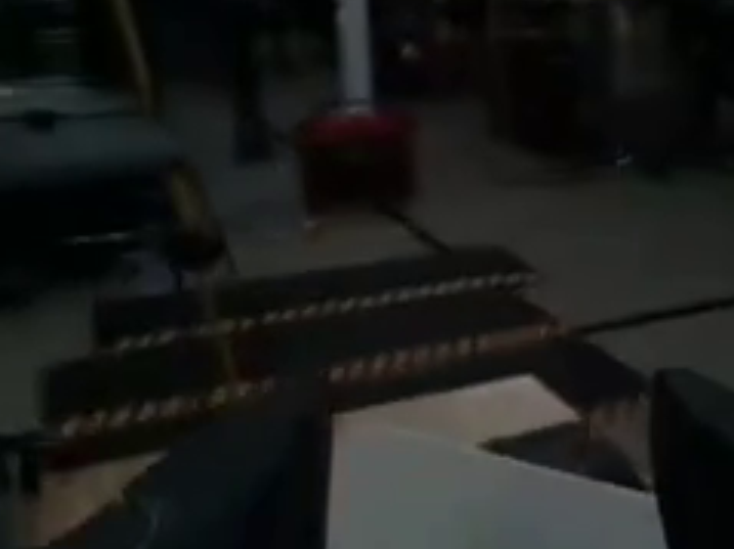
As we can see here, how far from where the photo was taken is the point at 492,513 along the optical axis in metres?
0.410

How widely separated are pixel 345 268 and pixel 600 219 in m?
1.039

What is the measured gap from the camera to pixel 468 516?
16.41 inches

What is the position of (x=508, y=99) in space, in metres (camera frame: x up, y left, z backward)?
(0.834, -0.674, -4.714)

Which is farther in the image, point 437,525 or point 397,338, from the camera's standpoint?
point 397,338

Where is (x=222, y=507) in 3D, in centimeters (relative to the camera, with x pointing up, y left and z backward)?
(-1.7, 1.0, -7.3)

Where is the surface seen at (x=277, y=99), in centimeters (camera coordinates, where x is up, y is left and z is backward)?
(89.8, 45.4, -511.0)

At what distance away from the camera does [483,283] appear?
3.218 metres

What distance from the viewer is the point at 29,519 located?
50.5 cm

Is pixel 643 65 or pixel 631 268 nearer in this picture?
pixel 631 268

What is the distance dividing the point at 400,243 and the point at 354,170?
53.9 cm

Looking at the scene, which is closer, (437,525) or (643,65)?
(437,525)

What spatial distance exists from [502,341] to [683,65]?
7.116 feet

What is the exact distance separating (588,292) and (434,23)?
2.368 m

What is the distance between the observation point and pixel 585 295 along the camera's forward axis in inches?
121.34

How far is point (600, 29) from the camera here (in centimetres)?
442.2

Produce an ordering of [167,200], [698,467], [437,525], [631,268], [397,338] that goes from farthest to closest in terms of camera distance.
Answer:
[631,268], [397,338], [167,200], [437,525], [698,467]

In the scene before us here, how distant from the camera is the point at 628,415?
7.795 feet

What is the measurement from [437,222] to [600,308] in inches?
43.39

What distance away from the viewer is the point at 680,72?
172.19 inches

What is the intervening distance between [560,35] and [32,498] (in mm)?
4351

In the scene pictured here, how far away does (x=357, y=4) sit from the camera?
482.1cm

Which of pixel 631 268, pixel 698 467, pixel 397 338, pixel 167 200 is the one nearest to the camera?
pixel 698 467
